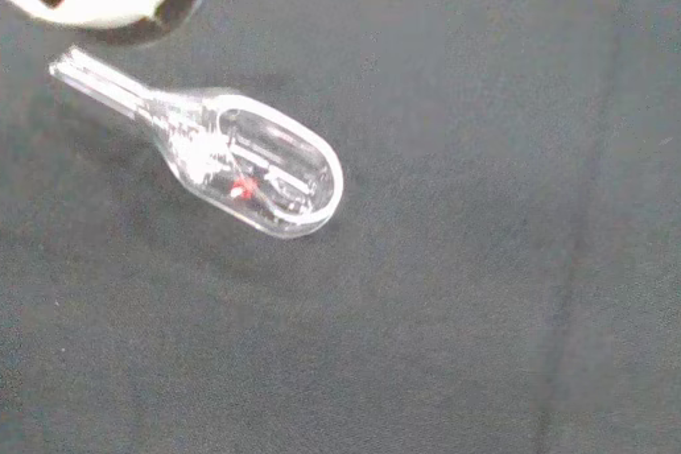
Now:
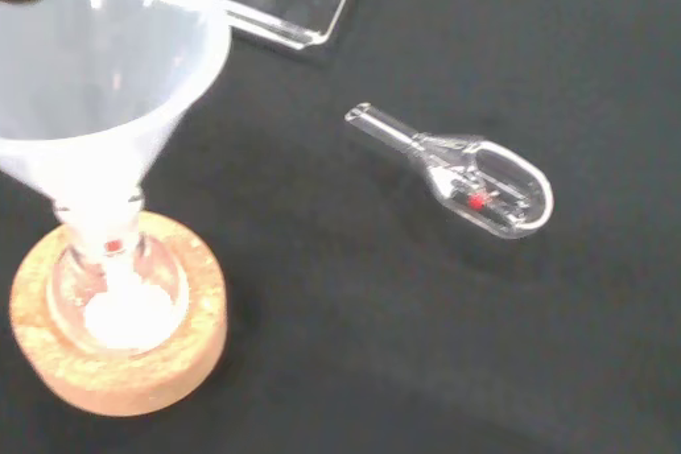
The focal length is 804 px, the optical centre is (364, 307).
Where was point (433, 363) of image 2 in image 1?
[155, 425]
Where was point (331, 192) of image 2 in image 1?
[21, 175]
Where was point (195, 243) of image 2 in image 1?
out of view
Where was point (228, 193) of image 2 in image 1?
out of view
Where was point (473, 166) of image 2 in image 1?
[224, 135]
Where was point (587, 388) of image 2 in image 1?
[389, 450]
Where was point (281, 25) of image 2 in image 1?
out of view
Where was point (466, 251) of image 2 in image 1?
[222, 257]
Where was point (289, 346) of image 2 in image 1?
out of view
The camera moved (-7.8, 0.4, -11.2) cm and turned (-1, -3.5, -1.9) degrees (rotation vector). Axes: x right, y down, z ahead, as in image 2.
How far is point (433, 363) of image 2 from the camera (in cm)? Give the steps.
In image 1: (155, 425)
Lens distortion: small
Without the rotation = (155, 425) rotated by (1, 3.5, 1.9) degrees = (204, 403)
Disparity in x = 204 - 433 = -229 px
Pixels from centre = 204 - 364 = -160 px
Depth = (focal length * move right - pixels from centre * move ahead) / disparity = (804 * (-7.8) - (-160) * (-11.2)) / (-229) = (-6271.2 - 1792) / (-229) = -8063.2 / (-229) = 35.2 cm
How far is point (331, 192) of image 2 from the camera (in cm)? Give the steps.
In image 1: (21, 175)
Lens distortion: small
Without the rotation = (21, 175) rotated by (1, 3.5, 1.9) degrees = (81, 154)
Disparity in x = 81 - 331 = -250 px
Pixels from centre = 81 - 364 = -283 px
Depth = (focal length * move right - pixels from centre * move ahead) / disparity = (804 * (-7.8) - (-283) * (-11.2)) / (-250) = (-6271.2 - 3169.6) / (-250) = -9440.8 / (-250) = 37.8 cm
